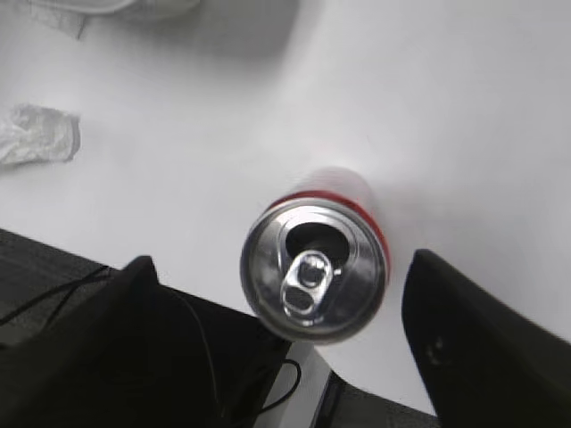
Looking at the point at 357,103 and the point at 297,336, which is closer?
the point at 297,336

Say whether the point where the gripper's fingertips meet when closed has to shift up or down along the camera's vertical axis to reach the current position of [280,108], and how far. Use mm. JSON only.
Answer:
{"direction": "up", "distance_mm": 87}

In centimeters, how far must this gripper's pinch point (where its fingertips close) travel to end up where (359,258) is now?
5.0

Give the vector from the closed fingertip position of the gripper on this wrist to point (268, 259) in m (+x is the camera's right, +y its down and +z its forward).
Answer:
(-0.006, -0.002, 0.045)

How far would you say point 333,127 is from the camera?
29.7cm

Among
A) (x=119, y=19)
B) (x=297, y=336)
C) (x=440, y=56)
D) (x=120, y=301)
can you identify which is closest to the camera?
(x=120, y=301)

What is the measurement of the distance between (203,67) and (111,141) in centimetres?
9.0

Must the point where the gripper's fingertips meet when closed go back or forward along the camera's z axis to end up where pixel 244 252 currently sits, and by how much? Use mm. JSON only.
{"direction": "forward", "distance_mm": 46}

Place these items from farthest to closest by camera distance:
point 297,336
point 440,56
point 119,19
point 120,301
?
point 119,19
point 440,56
point 297,336
point 120,301

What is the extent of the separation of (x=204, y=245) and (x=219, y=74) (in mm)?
123

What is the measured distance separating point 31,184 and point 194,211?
136 mm

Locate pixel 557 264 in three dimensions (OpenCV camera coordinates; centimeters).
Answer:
(16.9, 4.2, 27.7)

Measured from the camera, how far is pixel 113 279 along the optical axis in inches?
3.97

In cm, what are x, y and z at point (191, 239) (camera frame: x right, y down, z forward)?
(-7.1, 3.1, 32.3)

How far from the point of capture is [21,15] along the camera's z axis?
0.334 m

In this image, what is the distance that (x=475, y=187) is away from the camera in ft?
0.927

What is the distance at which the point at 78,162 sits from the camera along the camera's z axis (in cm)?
33.5

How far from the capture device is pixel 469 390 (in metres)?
0.089

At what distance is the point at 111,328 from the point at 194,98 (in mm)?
248

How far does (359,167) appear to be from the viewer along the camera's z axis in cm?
29.5

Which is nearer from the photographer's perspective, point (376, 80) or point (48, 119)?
point (376, 80)

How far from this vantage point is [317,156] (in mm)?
300

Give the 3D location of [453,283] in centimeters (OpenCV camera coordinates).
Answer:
(3.8, 2.0, 10.0)

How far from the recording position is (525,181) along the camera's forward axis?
27.7cm

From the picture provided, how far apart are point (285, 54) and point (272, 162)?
0.242 feet

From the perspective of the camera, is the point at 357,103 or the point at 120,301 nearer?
the point at 120,301

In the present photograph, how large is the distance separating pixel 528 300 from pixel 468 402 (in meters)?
0.227
